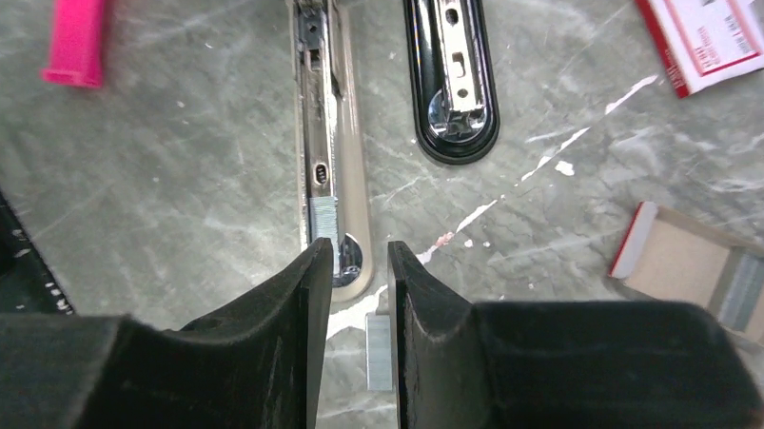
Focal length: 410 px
(1) Is the small red-and-white box at [705, 31] leftward or rightward of the gripper?
Solution: right
(2) Approach-axis distance from fingertips to the small red-and-white box at [705, 31], please.
Solution: 100 mm
